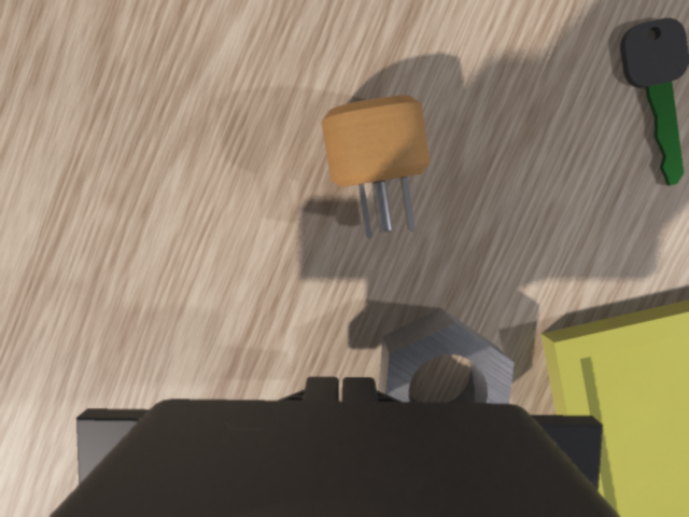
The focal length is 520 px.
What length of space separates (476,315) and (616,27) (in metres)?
0.103

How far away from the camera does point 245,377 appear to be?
0.589ft

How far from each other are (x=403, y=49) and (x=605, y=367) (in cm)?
12.6

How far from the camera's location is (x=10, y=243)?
0.565 ft

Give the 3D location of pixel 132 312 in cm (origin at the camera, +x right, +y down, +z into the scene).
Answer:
(-7.1, 1.8, 17.6)

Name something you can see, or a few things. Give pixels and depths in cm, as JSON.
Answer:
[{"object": "charger", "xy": [377, 151], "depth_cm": 14.3}, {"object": "key", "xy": [657, 79], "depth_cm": 16.7}, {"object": "nut", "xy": [441, 340], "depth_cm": 15.8}]

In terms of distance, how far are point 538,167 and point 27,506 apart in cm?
21.1

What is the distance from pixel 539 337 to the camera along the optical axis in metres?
0.180

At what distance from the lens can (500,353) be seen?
159 mm

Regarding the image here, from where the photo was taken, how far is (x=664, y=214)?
0.576ft

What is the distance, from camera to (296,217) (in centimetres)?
17.3

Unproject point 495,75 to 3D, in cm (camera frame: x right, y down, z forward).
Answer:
(4.9, -5.9, 16.9)

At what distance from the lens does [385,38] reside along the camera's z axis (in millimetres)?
166

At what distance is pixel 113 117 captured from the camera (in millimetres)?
168

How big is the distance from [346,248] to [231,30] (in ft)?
0.256
